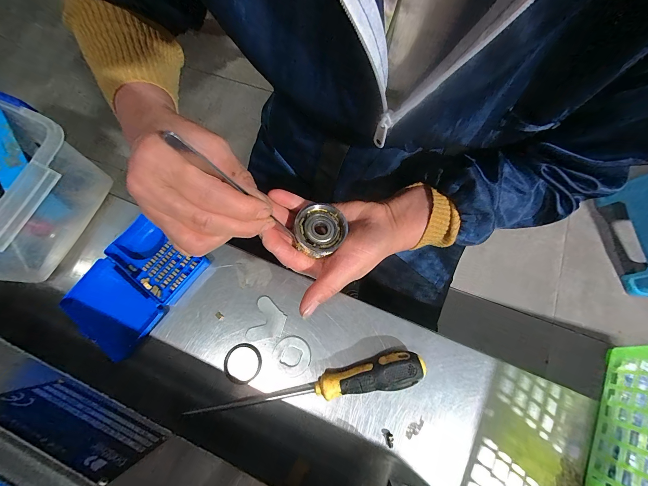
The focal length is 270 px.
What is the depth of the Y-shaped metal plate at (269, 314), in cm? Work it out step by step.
Edges: (267, 296), (251, 341)
Physical span across the view ≈ 5.6 cm
Span in the image = √((267 - 251)² + (341 - 296)²) = 48 px
Depth = focal length × physical span / span in the image = 270 × 5.6 / 48 = 31.5 cm
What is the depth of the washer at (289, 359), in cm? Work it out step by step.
Edges: (291, 335), (291, 377)
Physical span across the view ≈ 4.6 cm
Span in the image = 377 - 335 = 42 px
Depth = focal length × physical span / span in the image = 270 × 4.6 / 42 = 29.6 cm
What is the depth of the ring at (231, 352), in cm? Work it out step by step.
Edges: (243, 342), (243, 385)
Physical span across the view ≈ 4.7 cm
Span in the image = 385 - 342 = 43 px
Depth = focal length × physical span / span in the image = 270 × 4.7 / 43 = 29.5 cm
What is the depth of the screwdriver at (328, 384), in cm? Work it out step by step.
Edges: (183, 413), (425, 375)
Physical span across the view ≈ 25.3 cm
Span in the image = √((425 - 183)² + (413 - 375)²) = 245 px
Depth = focal length × physical span / span in the image = 270 × 25.3 / 245 = 27.9 cm
